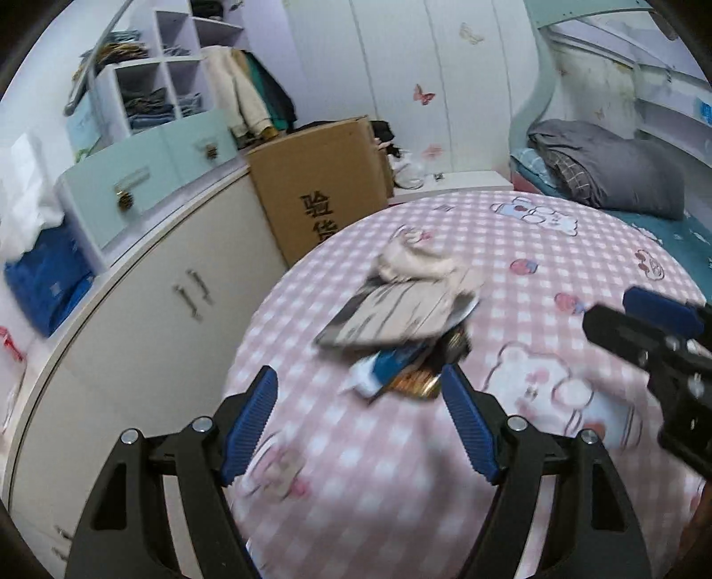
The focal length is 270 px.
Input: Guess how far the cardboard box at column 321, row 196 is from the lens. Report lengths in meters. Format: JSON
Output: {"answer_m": 0.952}
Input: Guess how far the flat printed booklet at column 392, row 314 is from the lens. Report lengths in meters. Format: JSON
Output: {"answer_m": 0.176}
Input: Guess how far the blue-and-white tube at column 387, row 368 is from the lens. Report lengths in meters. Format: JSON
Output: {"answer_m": 0.166}
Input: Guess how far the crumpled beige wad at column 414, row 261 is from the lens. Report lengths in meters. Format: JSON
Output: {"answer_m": 0.229}
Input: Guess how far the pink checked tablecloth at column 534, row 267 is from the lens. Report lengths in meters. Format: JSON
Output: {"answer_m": 0.244}
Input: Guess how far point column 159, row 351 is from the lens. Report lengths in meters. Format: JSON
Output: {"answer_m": 0.526}
